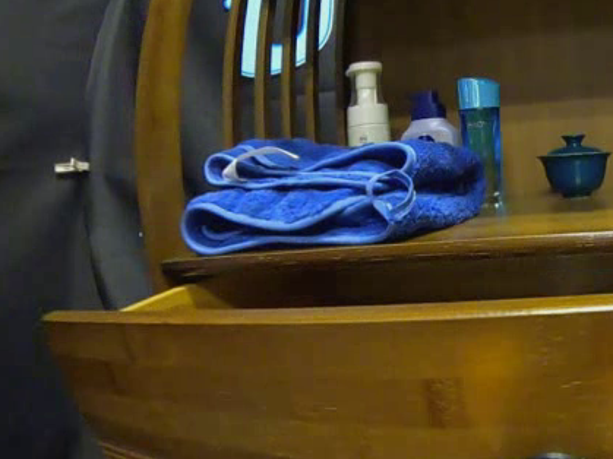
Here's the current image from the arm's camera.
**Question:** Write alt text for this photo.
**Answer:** A folded cloth and several bottles sit on a wooden shelf above an open drawer.

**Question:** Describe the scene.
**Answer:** A wooden piece of furniture has an open drawer at the front. On the surface above it are a folded blue towel, a few bottles and a small teal lidded cup. Dark fabric hangs on the left.

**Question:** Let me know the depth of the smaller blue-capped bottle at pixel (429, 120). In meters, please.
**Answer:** Around 0.466 m.

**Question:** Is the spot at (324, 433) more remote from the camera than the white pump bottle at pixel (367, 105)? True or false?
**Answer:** false

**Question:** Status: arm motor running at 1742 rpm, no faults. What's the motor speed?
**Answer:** The arm motor is running at 1742 rpm.

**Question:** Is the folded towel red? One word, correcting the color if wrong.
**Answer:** Blue

